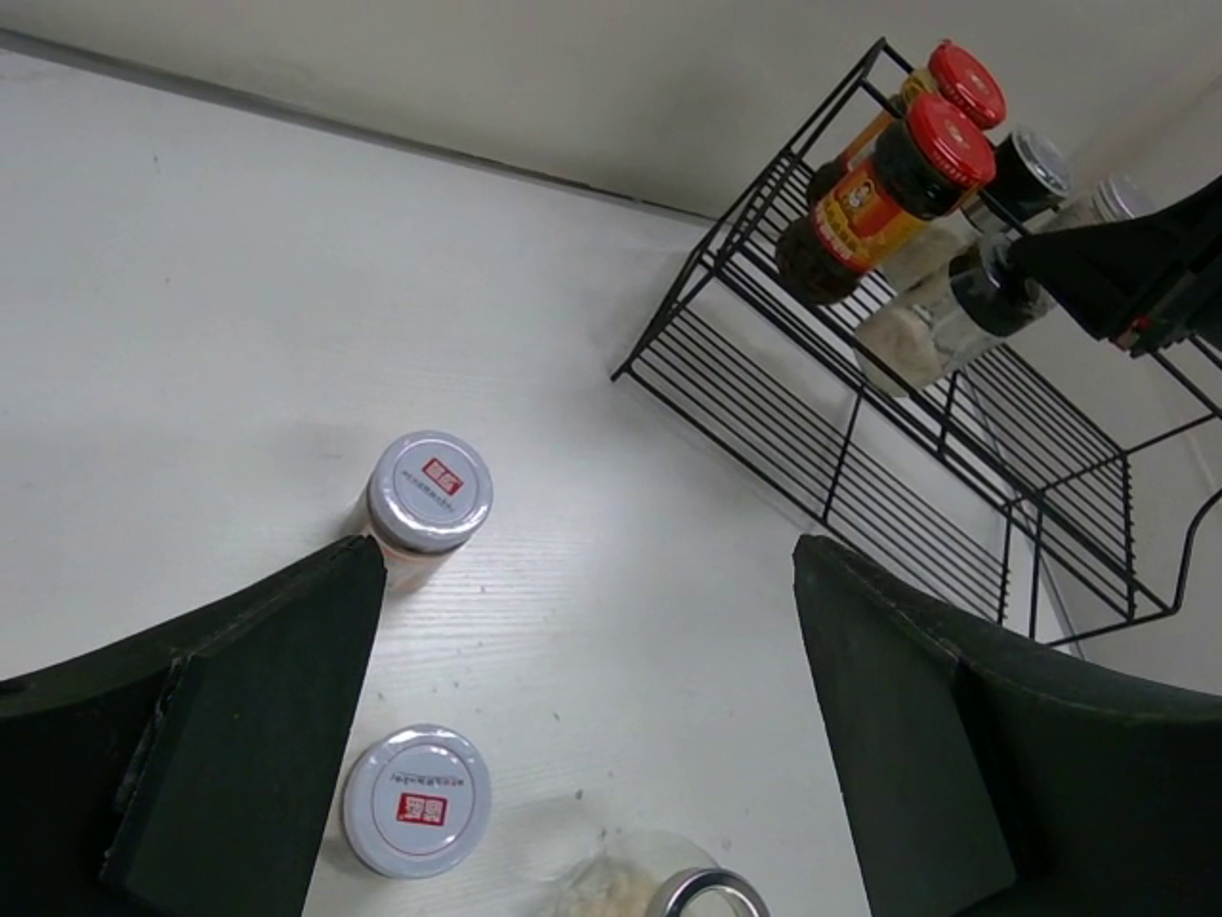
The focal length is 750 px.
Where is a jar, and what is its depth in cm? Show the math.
Position in the image: (426, 497)
Opposite edges: (376, 465), (458, 547)
Apparent size = sqrt((458 - 376)^2 + (547 - 465)^2) = 116 px
True size: about 5.7 cm
Depth = focal length * true size / apparent size = 750 * 5.7 / 116 = 36.9 cm
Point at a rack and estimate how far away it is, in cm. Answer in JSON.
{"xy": [995, 425], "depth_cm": 84.5}
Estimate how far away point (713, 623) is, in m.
0.540
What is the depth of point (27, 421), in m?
0.381
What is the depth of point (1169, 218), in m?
0.361
